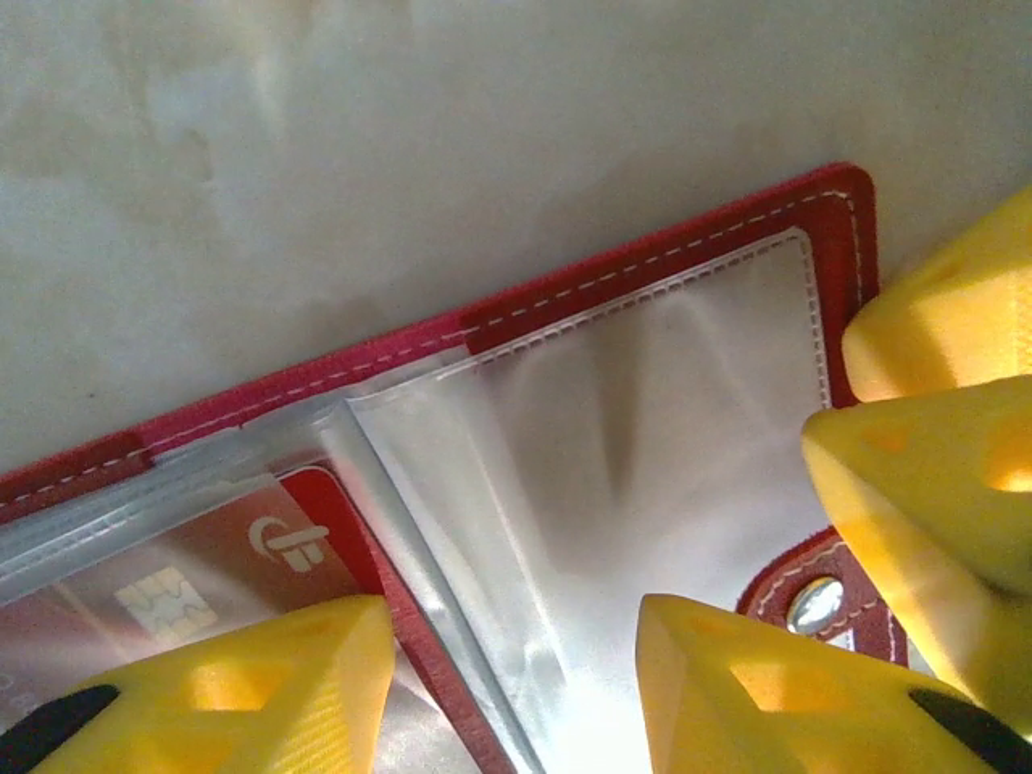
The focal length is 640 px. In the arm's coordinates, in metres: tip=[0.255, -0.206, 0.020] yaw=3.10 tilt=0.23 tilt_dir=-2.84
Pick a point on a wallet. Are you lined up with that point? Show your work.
Wallet: pixel (568, 447)
Where the gripper would land: (500, 591)
Error right in the picture ~ 0.010 m
Error up in the picture ~ 0.024 m
Picture right, in the arm's axes = (cos(yaw), sin(yaw)) = (cos(3.10), sin(3.10)) = (-0.999, 0.042)
Picture up, in the arm's axes = (-sin(yaw), cos(yaw)) = (-0.042, -0.999)
Move = error right * picture right + error up * picture up = 0.010 * (-0.999, 0.042) + 0.024 * (-0.042, -0.999) = (-0.011, -0.024) m
Target = tip + move = (0.255, -0.206) + (-0.011, -0.024) = (0.244, -0.230) m
Distance to move = sqrt((-0.011)**2 + (-0.024)**2) = 0.026 m
Lined up (within 0.02 m)? 0.026 >= 0.02, so no
